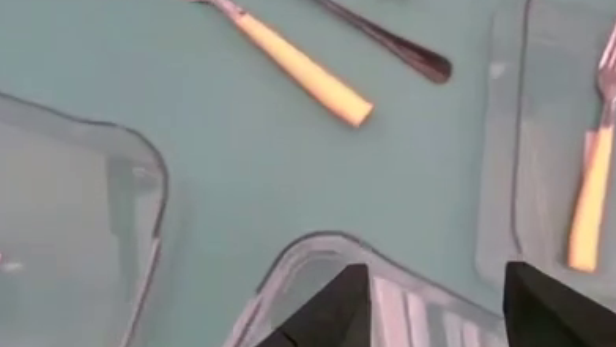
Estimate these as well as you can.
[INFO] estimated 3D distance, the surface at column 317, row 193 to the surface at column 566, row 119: 20 cm
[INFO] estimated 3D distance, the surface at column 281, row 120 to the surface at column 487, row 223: 17 cm
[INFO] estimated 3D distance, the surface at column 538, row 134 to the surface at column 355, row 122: 14 cm
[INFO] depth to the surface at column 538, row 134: 38 cm
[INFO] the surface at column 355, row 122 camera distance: 37 cm
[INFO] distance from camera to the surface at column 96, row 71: 38 cm
